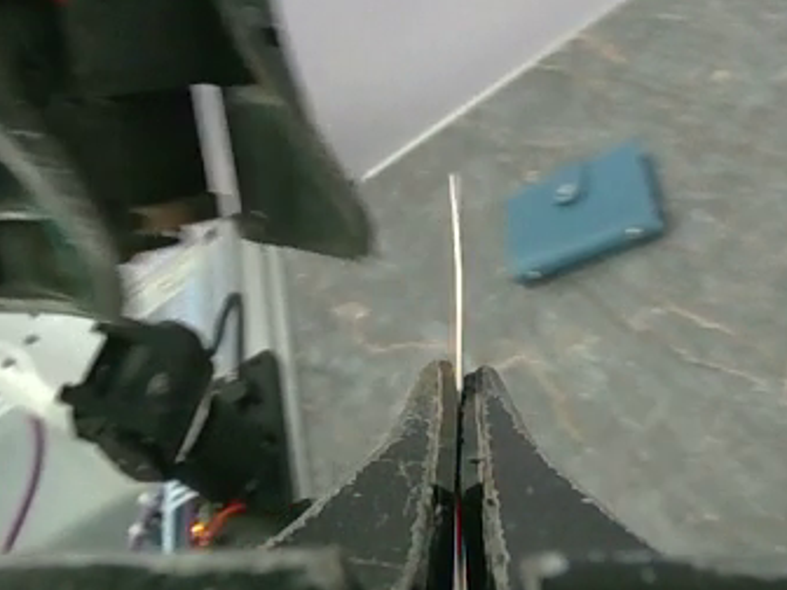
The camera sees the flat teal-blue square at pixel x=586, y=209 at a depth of 59.9 centimetres.
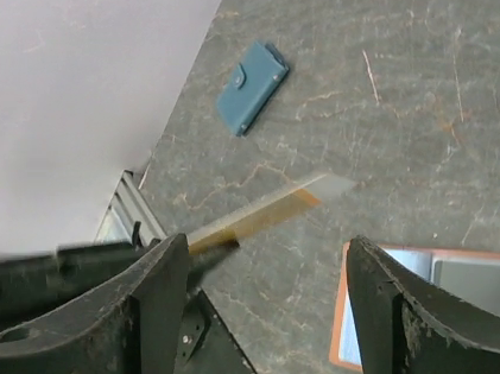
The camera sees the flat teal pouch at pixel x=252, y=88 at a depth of 56.8 centimetres.
